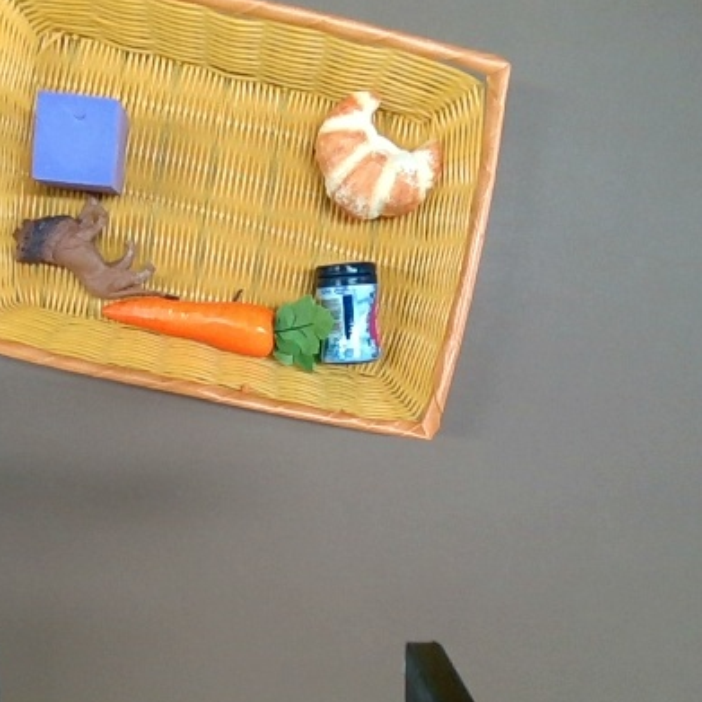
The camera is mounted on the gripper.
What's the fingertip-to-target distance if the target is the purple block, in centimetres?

Around 44.5 cm

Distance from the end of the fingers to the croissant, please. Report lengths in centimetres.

Around 44.0 cm

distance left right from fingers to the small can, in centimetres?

Right: 9.0 cm

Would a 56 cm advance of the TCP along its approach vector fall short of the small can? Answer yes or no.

No

